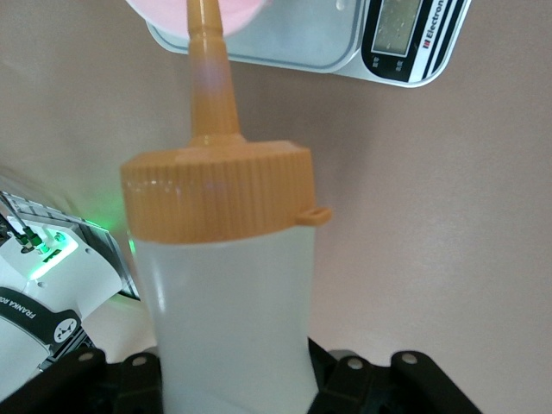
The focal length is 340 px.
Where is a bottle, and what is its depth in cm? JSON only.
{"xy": [222, 213], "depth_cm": 7.8}
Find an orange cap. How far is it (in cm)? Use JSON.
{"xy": [221, 189], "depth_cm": 7.7}
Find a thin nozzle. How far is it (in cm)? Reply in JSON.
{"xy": [216, 122], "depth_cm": 10.3}
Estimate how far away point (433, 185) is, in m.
0.27
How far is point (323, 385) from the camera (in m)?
0.10
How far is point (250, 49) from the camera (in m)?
0.22
